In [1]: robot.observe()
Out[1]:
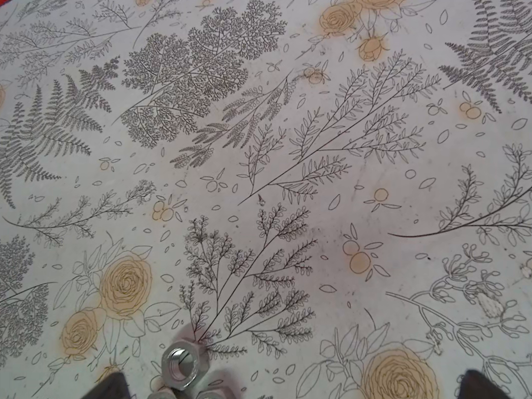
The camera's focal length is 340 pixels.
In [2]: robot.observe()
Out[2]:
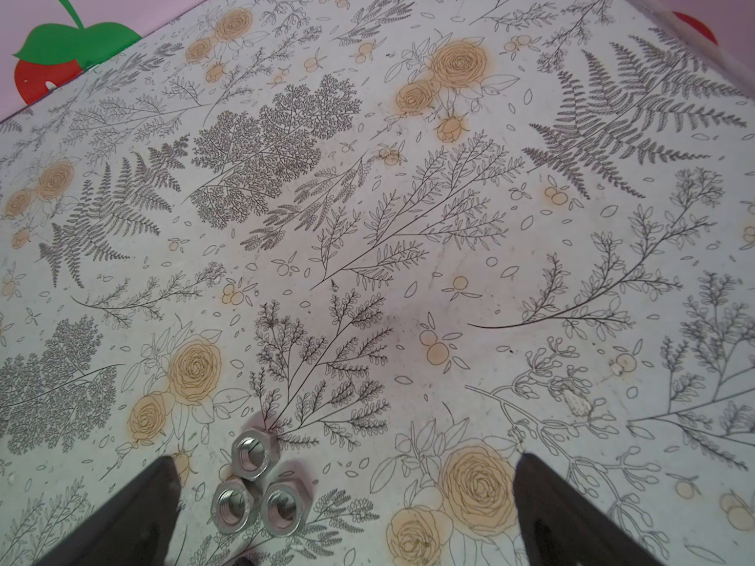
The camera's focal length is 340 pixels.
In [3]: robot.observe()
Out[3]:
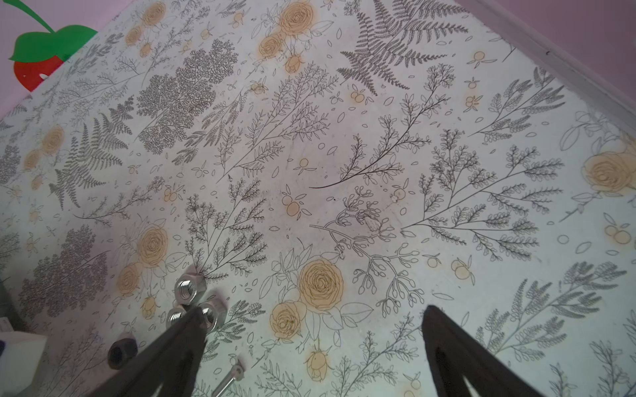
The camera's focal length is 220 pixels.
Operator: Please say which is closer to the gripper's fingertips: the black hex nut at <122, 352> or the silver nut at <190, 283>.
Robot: silver nut
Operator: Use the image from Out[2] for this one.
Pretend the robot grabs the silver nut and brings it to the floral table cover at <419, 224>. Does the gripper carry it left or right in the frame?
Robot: right
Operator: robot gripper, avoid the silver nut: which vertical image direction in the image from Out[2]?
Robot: up
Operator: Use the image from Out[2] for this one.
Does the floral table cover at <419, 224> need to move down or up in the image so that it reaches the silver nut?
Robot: down
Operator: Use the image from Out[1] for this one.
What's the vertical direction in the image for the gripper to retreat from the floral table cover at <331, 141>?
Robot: down
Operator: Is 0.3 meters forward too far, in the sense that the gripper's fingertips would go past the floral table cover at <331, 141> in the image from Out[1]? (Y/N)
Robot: Y
